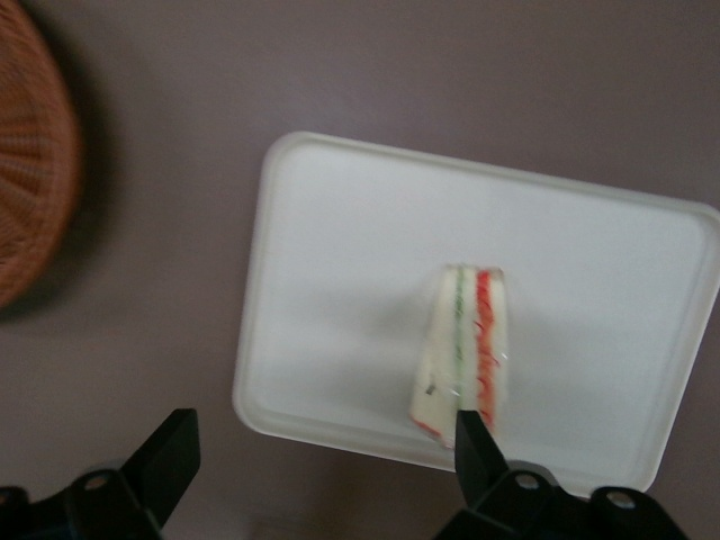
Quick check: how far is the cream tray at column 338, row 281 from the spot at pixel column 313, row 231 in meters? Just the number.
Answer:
0.048
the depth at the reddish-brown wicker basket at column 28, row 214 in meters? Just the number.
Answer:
0.363
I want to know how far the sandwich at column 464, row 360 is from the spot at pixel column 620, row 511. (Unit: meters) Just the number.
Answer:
0.290
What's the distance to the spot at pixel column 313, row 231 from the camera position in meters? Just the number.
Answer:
0.369
